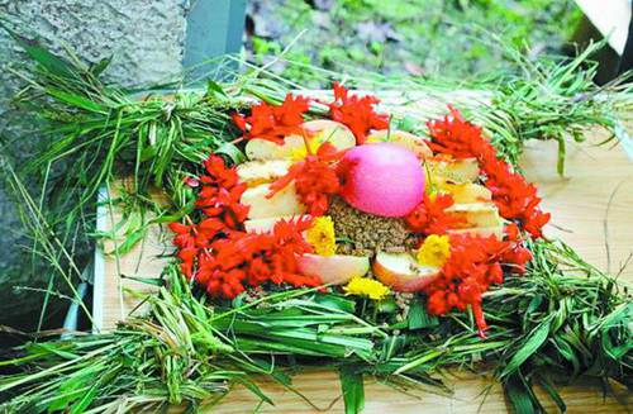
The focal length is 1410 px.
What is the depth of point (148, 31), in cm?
105.2
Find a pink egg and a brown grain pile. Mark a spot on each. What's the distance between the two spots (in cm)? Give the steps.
Pink egg: at (382, 179), depth: about 93.9 cm
Brown grain pile: at (367, 231), depth: about 95.7 cm
Gap across the image: about 3.6 cm
Depth gap = 95.7 - 93.9 = 1.8 cm
Distance = sqrt(gap across the image^2 + depth gap^2) = sqrt(3.6^2 + 1.8^2) = 4.0 cm
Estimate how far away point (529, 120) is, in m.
1.09
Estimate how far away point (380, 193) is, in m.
0.94
